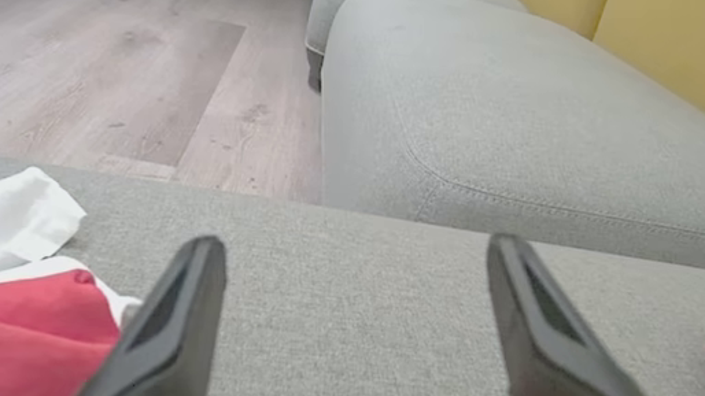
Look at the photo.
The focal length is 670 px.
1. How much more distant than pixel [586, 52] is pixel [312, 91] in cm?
approximately 63 cm
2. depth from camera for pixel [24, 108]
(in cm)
approximately 132 cm
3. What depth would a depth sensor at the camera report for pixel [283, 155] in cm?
approximately 140 cm
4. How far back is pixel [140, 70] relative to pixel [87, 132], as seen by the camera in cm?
approximately 39 cm
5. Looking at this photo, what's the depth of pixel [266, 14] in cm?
approximately 253 cm
